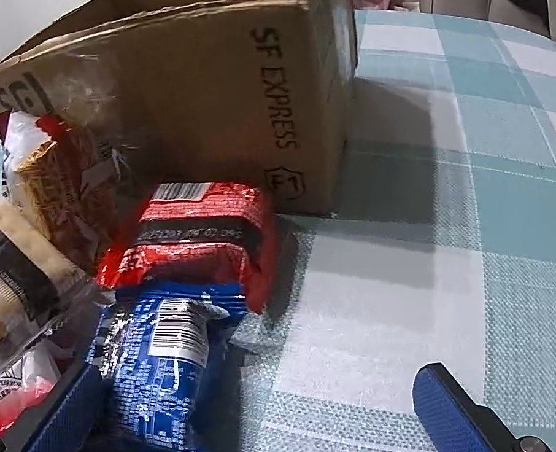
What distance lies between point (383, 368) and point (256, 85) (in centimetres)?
12.1

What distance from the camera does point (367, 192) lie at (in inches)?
7.90

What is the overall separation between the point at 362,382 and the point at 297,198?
0.307ft

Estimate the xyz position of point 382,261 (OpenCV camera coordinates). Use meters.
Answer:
(0.048, 0.016, 0.169)

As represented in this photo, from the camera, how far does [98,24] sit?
0.262 m

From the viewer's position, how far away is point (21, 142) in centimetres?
16.0

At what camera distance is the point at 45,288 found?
0.440ft

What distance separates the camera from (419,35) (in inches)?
13.96

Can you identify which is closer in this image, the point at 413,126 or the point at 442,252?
the point at 442,252

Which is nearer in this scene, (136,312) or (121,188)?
(136,312)

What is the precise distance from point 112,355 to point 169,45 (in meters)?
0.123

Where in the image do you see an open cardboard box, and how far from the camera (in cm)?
(216,83), 14.7 cm

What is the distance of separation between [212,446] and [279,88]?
0.459 ft

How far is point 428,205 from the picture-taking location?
0.619 ft

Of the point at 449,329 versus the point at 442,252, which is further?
the point at 442,252

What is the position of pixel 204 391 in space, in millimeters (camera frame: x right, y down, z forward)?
(-26, 58, 122)

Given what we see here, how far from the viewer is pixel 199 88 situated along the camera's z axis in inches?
5.92

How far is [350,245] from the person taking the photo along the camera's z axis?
178 millimetres

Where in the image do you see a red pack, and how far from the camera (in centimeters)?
(204, 237), 15.2 centimeters

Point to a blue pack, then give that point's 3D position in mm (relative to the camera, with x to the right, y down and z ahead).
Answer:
(161, 378), at (-38, 50, 113)
